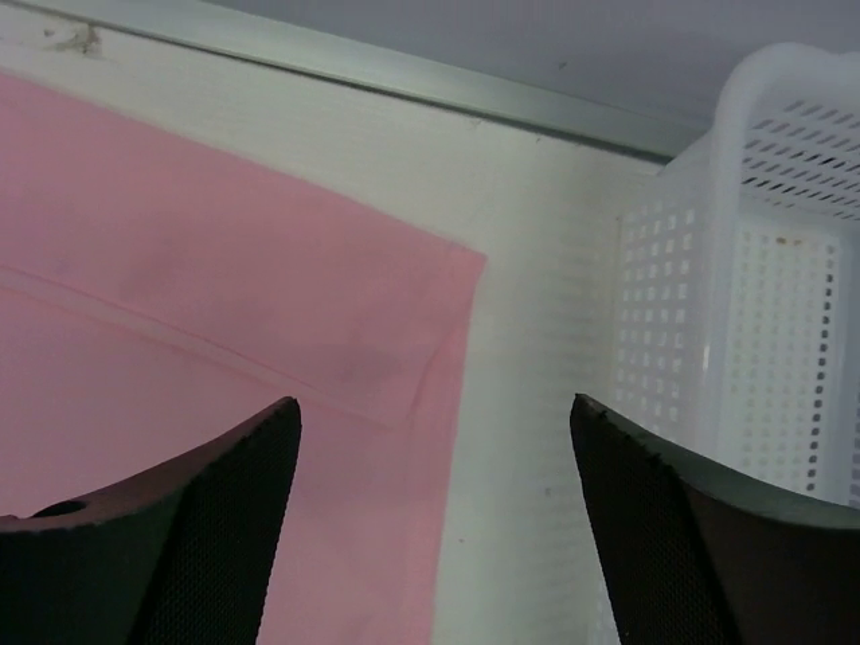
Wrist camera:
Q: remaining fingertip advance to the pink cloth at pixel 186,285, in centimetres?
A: approximately 7.4 centimetres
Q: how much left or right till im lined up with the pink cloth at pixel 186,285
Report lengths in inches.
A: left 4.2 inches
